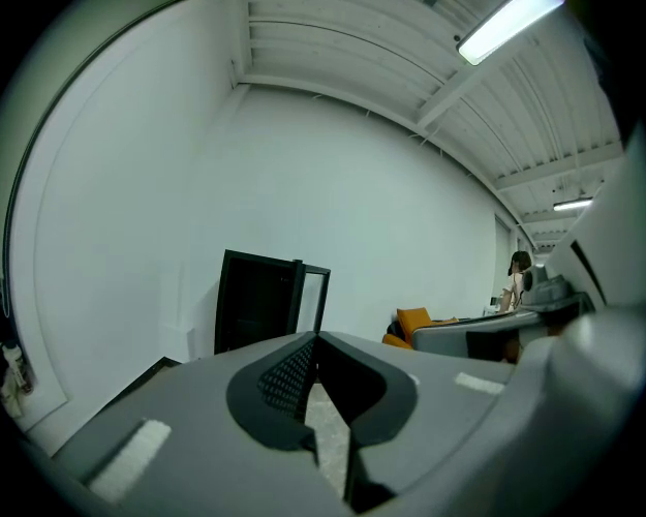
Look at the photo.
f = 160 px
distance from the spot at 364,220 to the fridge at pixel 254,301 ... 104 centimeters
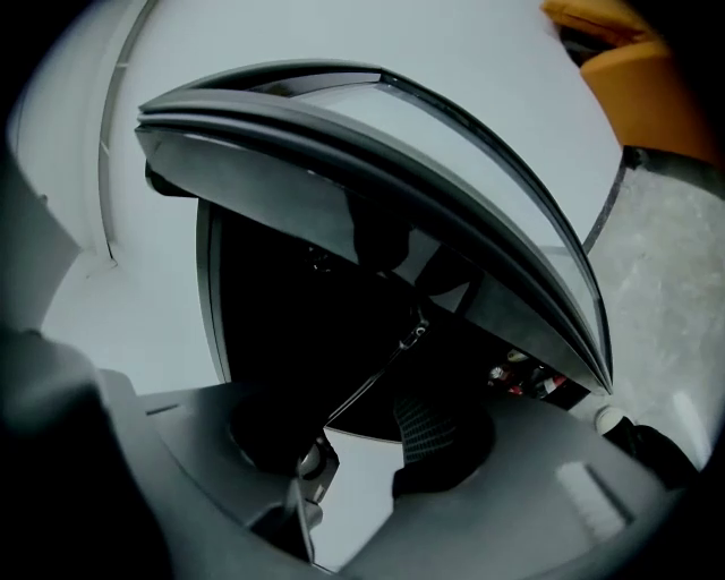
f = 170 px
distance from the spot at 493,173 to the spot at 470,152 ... 6 centimeters
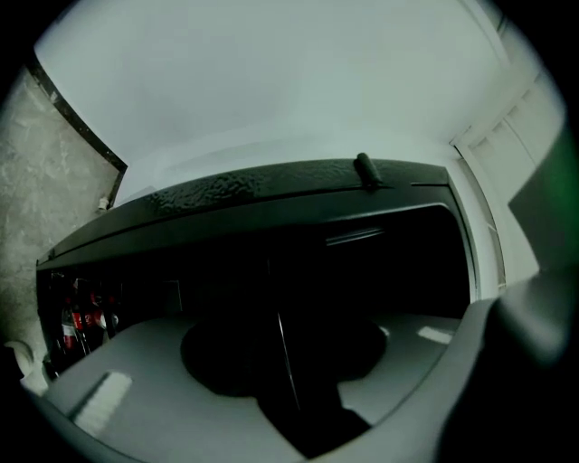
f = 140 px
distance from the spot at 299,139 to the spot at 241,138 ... 26 centimeters
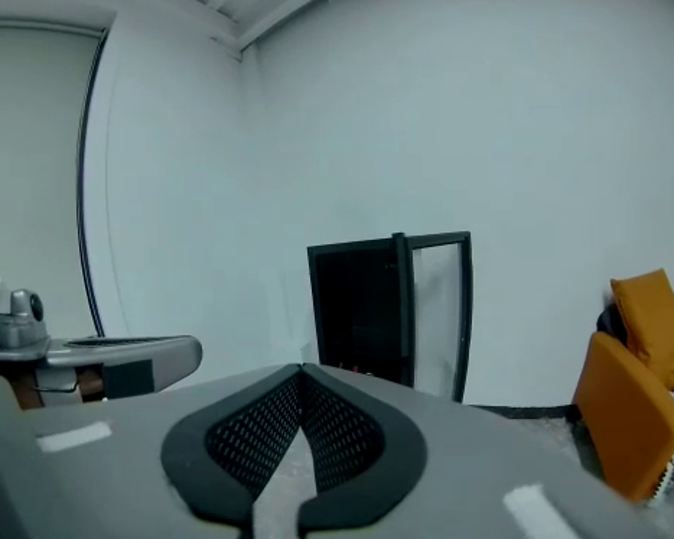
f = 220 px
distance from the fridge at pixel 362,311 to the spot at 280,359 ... 78 centimeters
